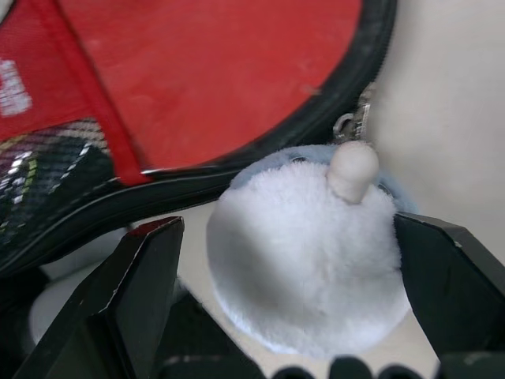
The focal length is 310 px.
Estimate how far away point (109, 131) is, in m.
0.15
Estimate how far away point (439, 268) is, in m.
0.08
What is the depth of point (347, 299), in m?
0.09
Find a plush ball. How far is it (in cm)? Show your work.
Pixel: (307, 260)
Endpoints: (300, 146), (318, 357)
Size in pixels = √((318 − 300)² + (357 − 146)²) = 212 px
Actual size ≈ 6.6 cm
Depth = focal length × actual size / size in pixels = 310 × 6.6 / 212 = 9.7 cm
